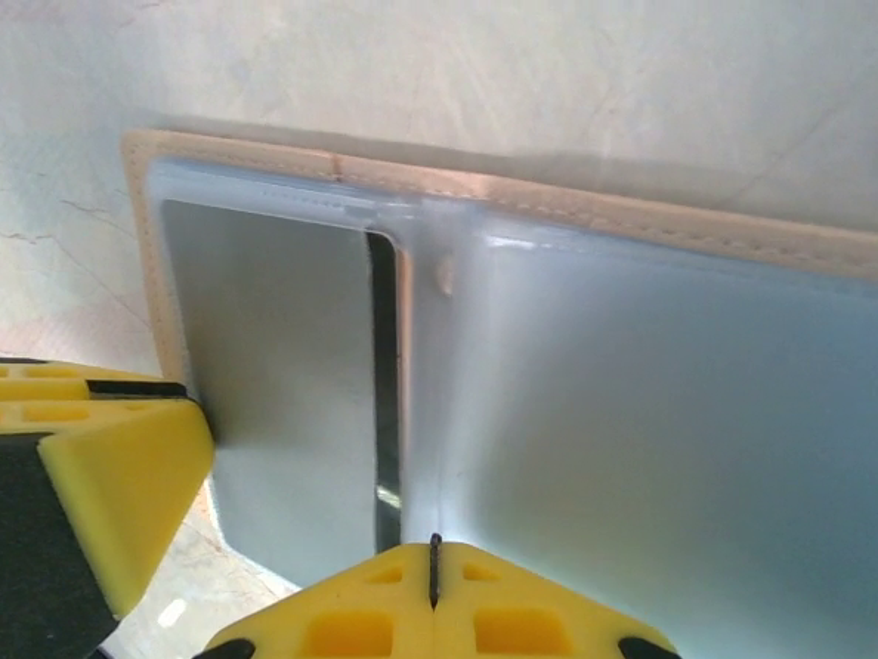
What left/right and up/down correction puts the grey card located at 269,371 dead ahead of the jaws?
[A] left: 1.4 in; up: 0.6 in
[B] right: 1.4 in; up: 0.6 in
[A] left: 1.4 in; up: 0.6 in
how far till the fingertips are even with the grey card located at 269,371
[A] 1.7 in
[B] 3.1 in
[A] 1.7 in
